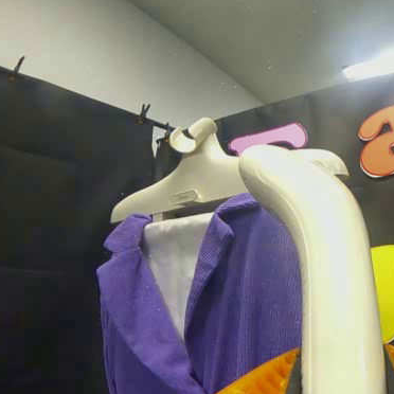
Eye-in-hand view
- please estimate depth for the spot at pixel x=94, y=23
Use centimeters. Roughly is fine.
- 188 cm
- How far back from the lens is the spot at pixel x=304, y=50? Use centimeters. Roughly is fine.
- 267 cm
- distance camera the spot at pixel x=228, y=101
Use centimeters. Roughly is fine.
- 300 cm
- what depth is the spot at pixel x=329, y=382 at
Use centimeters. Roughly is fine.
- 9 cm
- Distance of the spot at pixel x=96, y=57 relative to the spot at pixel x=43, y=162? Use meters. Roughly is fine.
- 1.14 m
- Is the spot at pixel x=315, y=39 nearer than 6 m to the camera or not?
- yes
